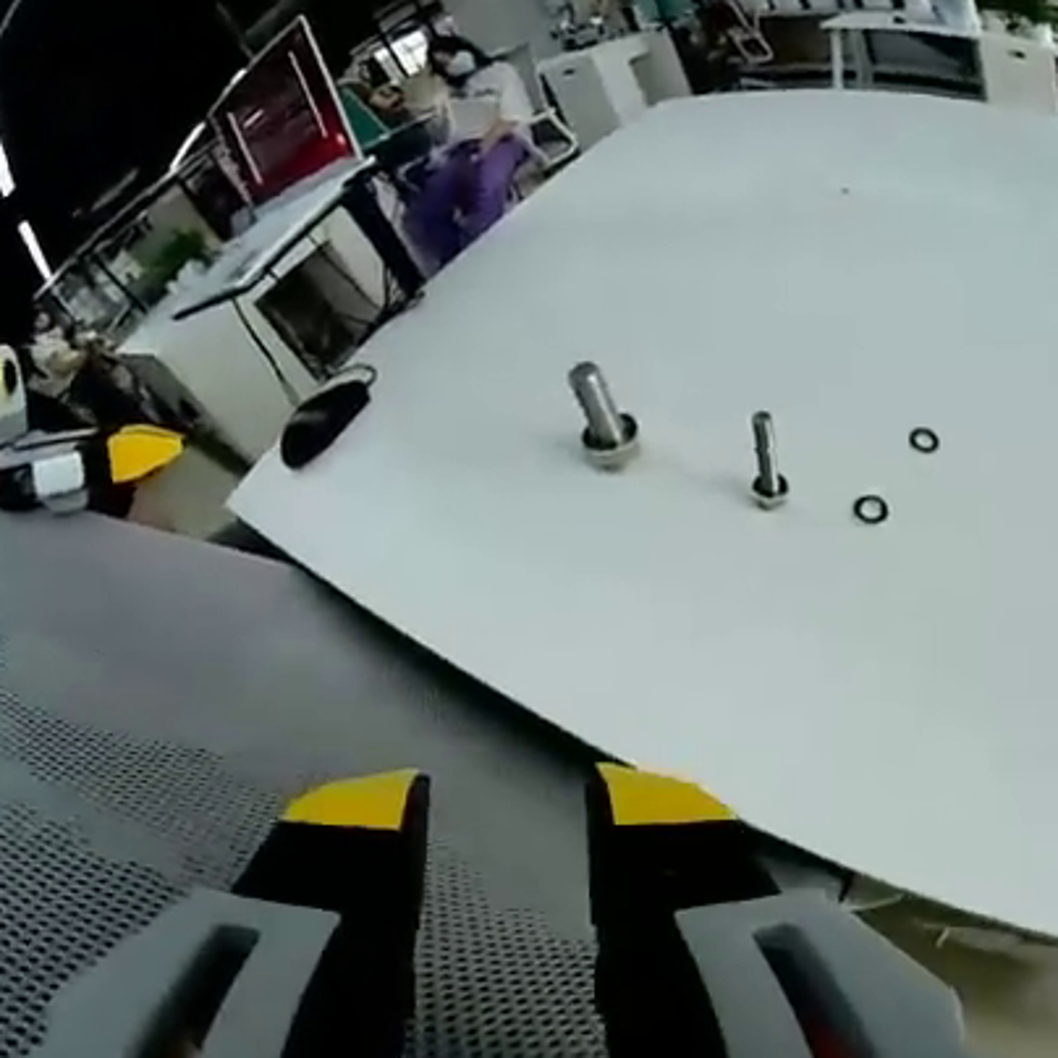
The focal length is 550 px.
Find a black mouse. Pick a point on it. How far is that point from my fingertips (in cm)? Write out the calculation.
Where the fingertips would meet: pixel (527, 754), depth ≈ 12.8 cm
Black mouse: pixel (333, 407), depth ≈ 53.1 cm
Ahead = object depth − fingertip depth = 53.1 − 12.8 = 40.3 cm
Right of the fingertips ≈ -15.9 cm
Down from the fingertips ≈ -17.7 cm
Total distance = √(ahead² + right² + down²) = √(40.3² + (-15.9)² + (-17.7)²) = 46.8 cm
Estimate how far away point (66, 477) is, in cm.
27.7
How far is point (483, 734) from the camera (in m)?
0.28
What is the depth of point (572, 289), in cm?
50.7
